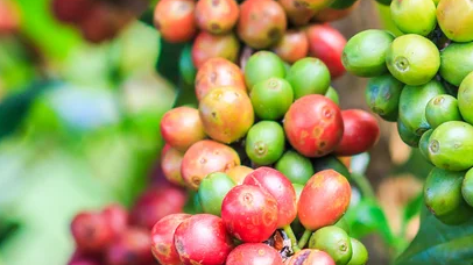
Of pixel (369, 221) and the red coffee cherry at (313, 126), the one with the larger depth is pixel (369, 221).
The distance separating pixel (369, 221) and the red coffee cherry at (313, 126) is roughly 8 cm.
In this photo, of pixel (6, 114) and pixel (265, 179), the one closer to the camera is pixel (265, 179).
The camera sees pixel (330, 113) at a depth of 33 cm.
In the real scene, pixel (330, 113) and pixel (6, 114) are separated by 22 cm, point to point.
